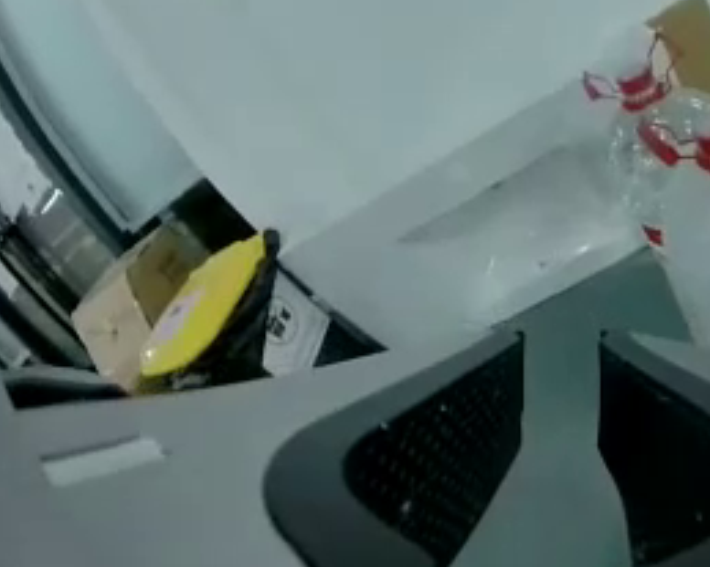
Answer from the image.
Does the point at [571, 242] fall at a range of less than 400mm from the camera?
nope
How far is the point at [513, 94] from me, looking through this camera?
about 887mm
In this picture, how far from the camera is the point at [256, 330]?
about 1144mm
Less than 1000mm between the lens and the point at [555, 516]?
yep
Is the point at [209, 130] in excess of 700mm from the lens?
yep
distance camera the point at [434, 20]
about 821mm
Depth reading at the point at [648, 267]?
about 852mm
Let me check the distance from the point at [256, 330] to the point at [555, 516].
about 783mm
